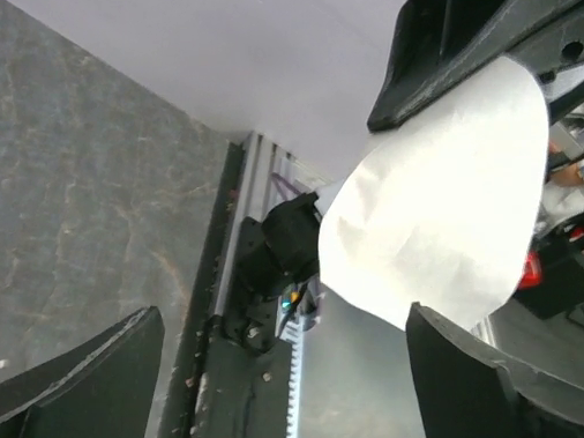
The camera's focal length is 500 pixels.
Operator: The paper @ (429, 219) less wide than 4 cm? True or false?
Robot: False.
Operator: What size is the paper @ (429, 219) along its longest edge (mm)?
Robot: About 101 mm, I think.
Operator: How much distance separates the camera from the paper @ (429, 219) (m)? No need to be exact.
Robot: The depth is 0.18 m.
